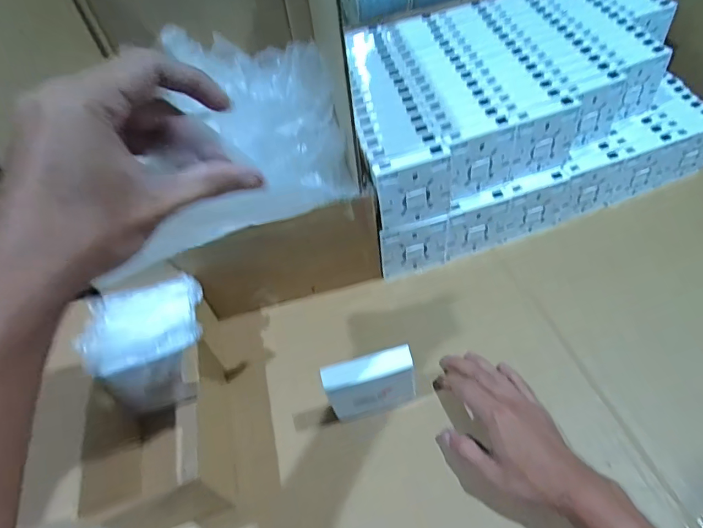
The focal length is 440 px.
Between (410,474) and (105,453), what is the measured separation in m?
0.288

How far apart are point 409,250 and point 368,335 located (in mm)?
117

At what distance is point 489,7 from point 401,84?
0.815 feet

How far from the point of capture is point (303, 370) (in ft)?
1.667

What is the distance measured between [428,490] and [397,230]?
0.278 m

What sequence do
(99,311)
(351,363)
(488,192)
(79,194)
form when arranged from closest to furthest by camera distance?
1. (79,194)
2. (351,363)
3. (99,311)
4. (488,192)

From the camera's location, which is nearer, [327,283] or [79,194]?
[79,194]

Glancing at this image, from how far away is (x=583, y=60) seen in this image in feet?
1.781

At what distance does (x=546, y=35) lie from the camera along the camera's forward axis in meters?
0.591

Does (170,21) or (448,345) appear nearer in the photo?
(448,345)

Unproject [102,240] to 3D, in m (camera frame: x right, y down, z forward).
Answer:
(-0.115, -0.011, 0.216)

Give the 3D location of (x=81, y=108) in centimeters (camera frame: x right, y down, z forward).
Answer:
(-11.8, -6.9, 20.5)

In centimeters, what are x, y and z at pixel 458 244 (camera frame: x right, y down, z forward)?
(14.3, -2.6, 57.0)

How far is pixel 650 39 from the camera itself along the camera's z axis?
21.49 inches

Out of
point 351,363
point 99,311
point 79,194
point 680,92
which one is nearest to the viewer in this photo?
point 79,194

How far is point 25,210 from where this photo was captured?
20.1 centimetres

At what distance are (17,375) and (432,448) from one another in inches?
13.63

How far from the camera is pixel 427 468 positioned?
42.2cm

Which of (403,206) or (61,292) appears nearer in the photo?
(61,292)

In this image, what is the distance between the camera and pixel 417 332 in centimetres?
53.2

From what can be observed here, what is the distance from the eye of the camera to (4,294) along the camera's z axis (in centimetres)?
19.8

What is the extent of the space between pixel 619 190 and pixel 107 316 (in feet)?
2.168

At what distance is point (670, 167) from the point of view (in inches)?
23.46
